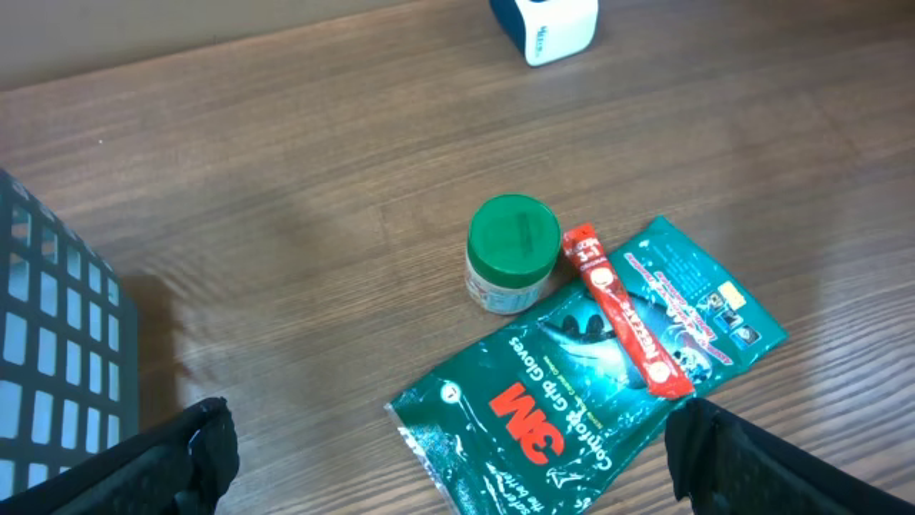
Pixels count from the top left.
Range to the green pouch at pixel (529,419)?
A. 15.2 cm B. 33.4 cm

B

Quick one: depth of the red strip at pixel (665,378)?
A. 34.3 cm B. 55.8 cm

A

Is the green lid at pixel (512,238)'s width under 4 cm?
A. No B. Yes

A

